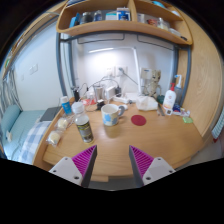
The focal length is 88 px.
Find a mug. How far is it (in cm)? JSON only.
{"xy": [111, 115], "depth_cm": 40.1}
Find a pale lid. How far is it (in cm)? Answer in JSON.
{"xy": [78, 107], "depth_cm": 24.5}
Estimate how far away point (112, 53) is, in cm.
54.5
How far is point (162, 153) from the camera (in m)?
0.292
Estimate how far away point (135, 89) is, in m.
0.713
